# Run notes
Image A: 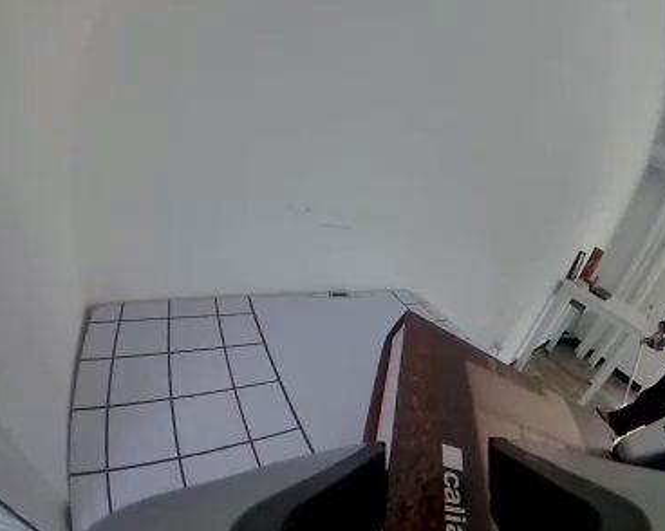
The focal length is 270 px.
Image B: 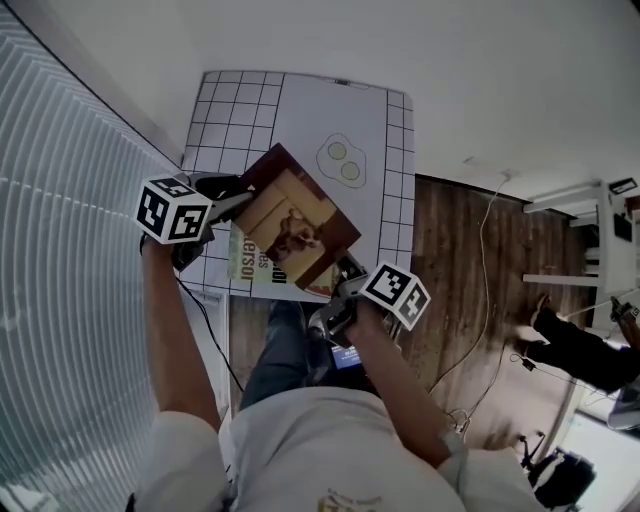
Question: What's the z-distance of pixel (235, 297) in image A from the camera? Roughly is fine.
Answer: Relative to the camera, pixel (235, 297) in image A sits at a depth of 18 inches.

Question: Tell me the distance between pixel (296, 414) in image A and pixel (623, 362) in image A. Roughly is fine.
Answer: The segment joining pixel (296, 414) in image A and pixel (623, 362) in image A has a length of 115 inches.

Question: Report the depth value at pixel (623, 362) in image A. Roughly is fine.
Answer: The camera sees pixel (623, 362) in image A at a depth of 56 inches.

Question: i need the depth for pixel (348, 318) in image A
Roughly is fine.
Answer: The depth of pixel (348, 318) in image A is 18 inches.

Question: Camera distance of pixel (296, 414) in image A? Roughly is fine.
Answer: Pixel (296, 414) in image A has a depth from the camera of 11 inches.

